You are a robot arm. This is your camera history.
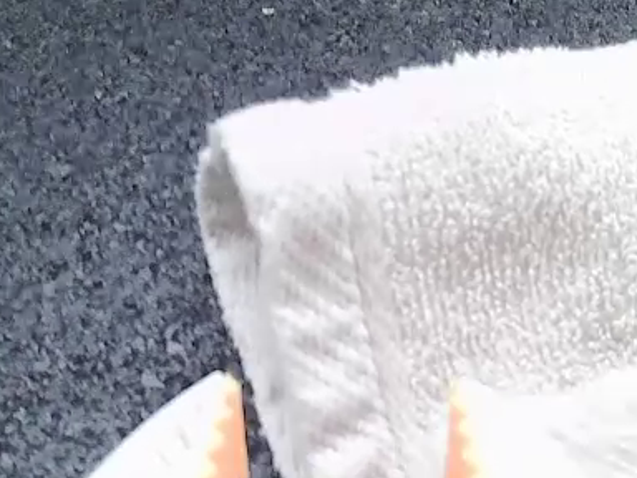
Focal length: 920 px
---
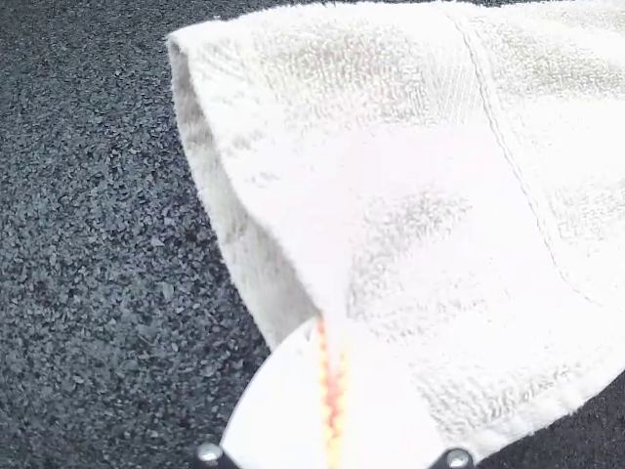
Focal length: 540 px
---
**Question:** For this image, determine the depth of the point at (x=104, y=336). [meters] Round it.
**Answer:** 0.13 metres

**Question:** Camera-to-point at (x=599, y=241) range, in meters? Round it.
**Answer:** 0.14 metres

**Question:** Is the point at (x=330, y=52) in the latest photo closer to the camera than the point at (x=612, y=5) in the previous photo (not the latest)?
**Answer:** Yes

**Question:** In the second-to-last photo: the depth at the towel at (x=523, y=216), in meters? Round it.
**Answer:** 0.13 metres

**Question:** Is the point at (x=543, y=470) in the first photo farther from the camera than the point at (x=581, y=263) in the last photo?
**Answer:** No

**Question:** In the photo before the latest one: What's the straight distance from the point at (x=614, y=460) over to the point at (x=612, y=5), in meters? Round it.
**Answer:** 0.12 metres

